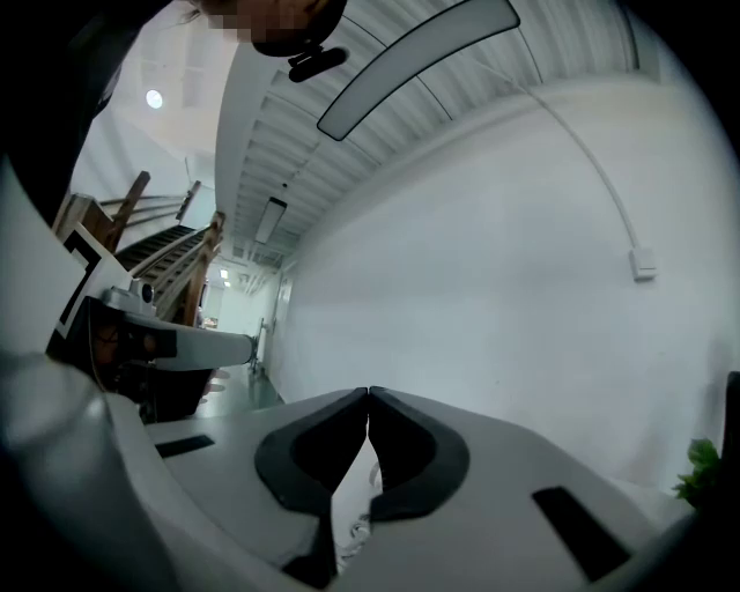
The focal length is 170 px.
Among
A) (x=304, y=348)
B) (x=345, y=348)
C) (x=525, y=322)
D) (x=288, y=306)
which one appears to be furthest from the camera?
(x=288, y=306)

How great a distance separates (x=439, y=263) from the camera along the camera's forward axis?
2.609 feet

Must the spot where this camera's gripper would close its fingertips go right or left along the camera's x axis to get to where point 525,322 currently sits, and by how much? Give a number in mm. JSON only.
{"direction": "right", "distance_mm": 545}

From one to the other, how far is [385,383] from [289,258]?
10.413 ft

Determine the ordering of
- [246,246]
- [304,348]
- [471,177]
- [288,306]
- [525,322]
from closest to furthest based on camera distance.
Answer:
[525,322], [471,177], [304,348], [288,306], [246,246]

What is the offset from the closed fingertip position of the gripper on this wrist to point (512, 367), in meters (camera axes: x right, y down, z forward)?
(0.500, 0.180, 0.365)

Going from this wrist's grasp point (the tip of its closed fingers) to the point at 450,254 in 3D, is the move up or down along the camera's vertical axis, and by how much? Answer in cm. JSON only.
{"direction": "up", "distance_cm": 25.8}

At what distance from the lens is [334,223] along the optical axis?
191.4cm

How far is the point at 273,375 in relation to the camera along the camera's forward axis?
8.488 ft

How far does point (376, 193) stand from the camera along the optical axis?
1383mm

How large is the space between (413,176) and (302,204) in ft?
5.47

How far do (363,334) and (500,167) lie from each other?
1.21m

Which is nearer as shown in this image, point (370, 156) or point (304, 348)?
point (370, 156)

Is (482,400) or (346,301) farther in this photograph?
(346,301)

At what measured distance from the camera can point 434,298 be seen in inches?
30.74

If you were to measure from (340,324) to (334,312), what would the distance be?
14.9cm

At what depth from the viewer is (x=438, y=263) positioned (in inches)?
31.52

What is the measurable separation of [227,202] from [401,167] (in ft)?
7.28

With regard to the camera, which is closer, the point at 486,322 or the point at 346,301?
the point at 486,322

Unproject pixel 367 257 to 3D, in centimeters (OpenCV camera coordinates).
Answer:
(-0.7, -30.6, 126.4)

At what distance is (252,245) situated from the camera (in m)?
3.15

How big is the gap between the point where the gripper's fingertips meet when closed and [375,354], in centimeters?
92.1

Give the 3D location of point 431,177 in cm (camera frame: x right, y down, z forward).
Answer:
(40.3, -76.8, 93.8)

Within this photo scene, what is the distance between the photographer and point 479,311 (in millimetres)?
612

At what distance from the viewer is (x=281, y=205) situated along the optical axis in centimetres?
168.9

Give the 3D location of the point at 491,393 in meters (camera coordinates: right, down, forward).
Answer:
(0.440, 0.337, 0.497)

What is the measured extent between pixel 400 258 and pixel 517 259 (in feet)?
2.00
